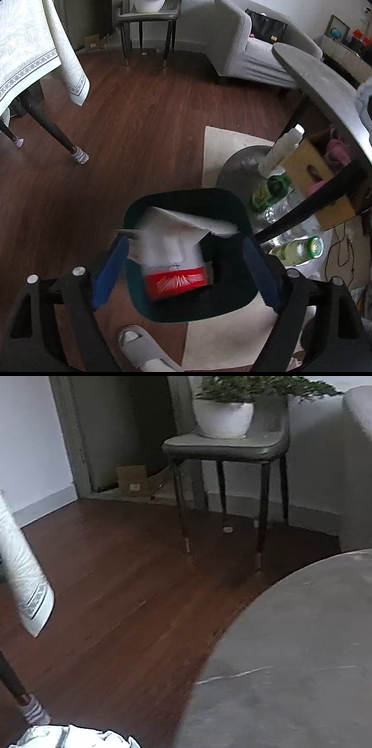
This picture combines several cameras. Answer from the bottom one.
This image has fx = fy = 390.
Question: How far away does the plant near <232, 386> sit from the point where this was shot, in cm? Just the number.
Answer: 120.2

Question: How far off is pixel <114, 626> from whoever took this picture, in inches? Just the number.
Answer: 44.6

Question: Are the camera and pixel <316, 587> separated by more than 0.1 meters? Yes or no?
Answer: Yes

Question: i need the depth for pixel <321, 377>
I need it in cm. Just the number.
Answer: 138.8

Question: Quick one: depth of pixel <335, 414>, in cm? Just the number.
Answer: 143.5

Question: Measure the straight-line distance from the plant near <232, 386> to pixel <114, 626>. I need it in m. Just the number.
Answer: 0.864

